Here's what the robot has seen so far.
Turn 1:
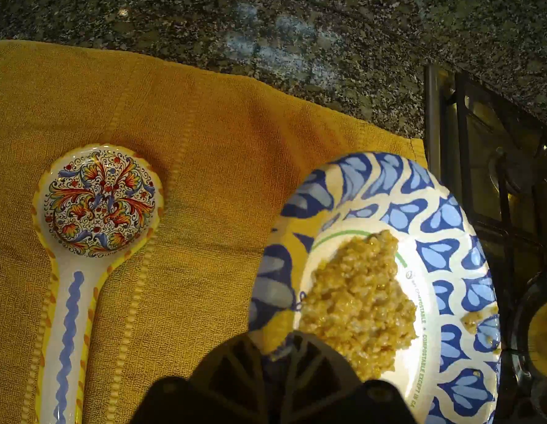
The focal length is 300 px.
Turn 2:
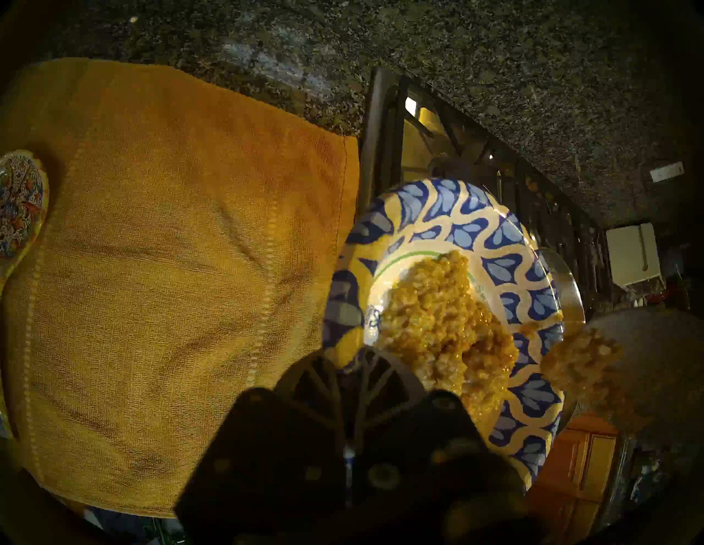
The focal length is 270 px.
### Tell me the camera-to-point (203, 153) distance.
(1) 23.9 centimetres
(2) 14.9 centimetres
(1)

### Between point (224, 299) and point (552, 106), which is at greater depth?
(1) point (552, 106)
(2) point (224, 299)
(1)

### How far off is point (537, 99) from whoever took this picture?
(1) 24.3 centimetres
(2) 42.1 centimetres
(2)

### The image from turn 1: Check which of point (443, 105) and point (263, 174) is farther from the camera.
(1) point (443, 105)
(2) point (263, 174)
(1)

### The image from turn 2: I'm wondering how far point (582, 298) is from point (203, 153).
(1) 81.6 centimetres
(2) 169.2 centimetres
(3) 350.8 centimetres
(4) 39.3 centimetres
(1)

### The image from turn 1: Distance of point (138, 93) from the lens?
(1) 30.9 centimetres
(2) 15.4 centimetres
(1)

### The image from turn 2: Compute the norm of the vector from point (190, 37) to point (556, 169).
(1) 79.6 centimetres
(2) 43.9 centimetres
(1)

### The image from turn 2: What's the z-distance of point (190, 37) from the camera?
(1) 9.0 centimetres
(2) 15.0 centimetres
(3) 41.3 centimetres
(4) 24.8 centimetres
(4)

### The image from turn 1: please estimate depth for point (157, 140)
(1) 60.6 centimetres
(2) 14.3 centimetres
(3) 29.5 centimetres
(3)

